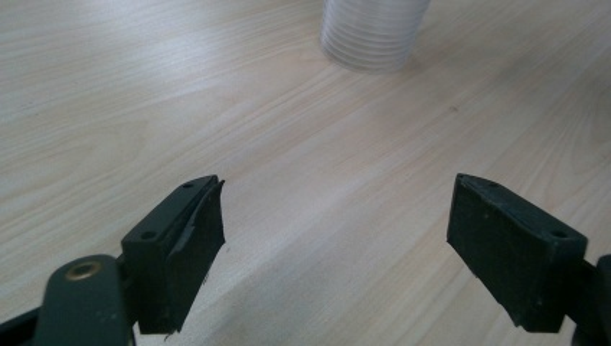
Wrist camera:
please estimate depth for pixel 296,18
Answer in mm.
It's about 262 mm away.
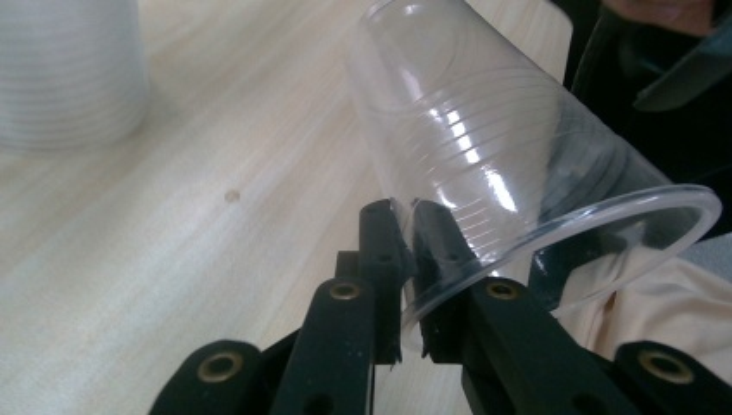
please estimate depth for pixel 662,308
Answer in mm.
It's about 230 mm away.
